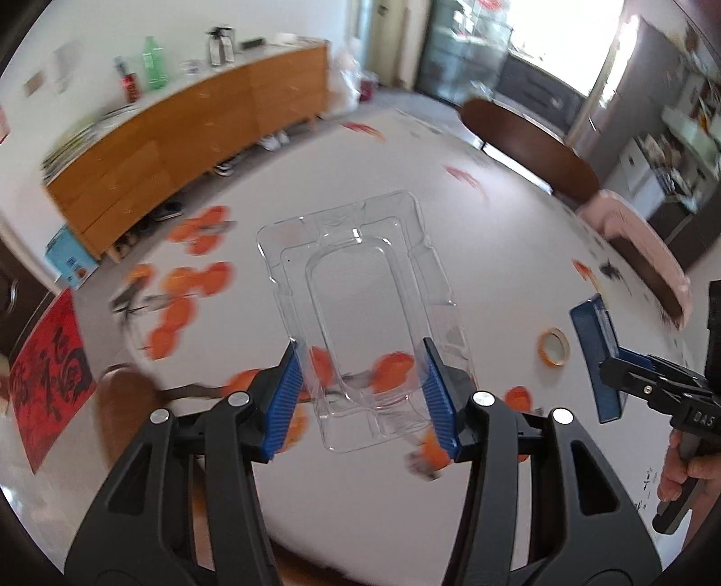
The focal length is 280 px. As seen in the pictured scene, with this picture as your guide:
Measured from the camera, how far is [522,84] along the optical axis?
93.54 inches

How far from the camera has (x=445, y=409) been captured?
0.079m

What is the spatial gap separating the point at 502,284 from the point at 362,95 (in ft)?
7.861

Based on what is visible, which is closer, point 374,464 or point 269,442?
point 269,442

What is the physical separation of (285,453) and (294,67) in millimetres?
1784

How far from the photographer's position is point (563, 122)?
92.86 inches

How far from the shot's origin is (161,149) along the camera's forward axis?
95.2 centimetres

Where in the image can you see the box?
(597, 355)

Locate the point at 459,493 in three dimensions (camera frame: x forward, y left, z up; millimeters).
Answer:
(232, -110, -236)

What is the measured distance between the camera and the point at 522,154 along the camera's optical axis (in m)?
0.615

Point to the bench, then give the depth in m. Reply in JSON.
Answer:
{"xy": [450, 270], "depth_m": 0.381}

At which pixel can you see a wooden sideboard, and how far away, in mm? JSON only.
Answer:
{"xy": [189, 149], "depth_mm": 1094}

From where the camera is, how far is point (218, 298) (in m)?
0.326

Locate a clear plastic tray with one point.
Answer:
(360, 310)

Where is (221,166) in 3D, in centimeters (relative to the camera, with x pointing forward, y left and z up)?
(142.7, 85.3, 71.1)

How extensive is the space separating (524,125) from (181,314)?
2.865ft

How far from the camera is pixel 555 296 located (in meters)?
0.379

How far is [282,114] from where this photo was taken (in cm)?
144.8

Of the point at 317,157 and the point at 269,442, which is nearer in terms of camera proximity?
the point at 269,442

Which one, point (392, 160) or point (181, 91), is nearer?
point (392, 160)

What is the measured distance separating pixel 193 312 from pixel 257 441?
31.0 centimetres
